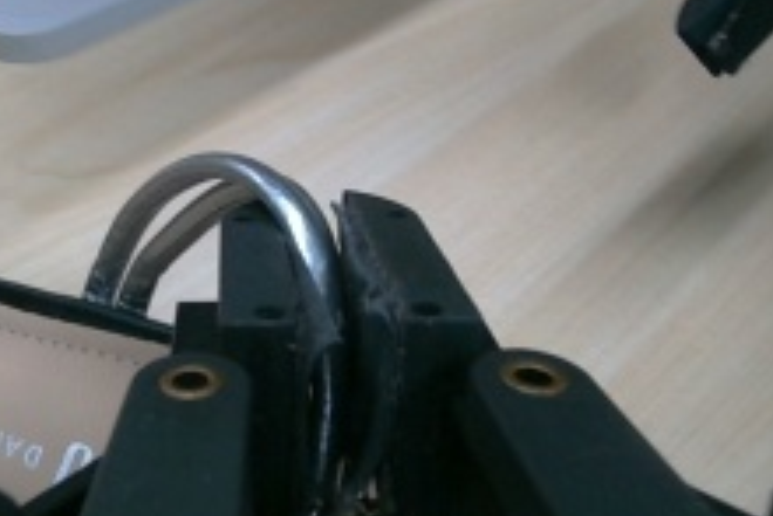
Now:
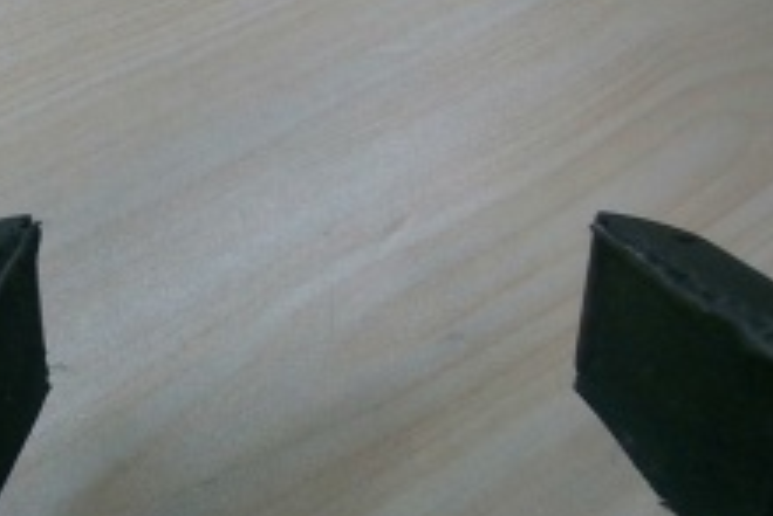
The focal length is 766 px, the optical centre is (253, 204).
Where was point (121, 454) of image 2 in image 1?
out of view
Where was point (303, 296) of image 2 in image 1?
out of view
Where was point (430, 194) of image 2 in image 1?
out of view
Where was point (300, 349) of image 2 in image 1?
out of view
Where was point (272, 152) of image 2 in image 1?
out of view
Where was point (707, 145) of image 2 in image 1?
out of view
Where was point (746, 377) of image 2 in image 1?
on the gripper
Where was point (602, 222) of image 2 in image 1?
on the gripper
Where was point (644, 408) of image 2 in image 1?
on the gripper
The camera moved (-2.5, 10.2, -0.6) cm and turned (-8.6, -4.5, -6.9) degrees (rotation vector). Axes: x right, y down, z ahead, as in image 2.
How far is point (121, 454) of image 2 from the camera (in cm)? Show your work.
Same point in image 1: out of view, so can't triangulate
Estimated depth ≈ 12.5 cm
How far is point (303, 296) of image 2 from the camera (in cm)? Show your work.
Same point in image 1: out of view, so can't triangulate
Estimated depth ≈ 14.1 cm
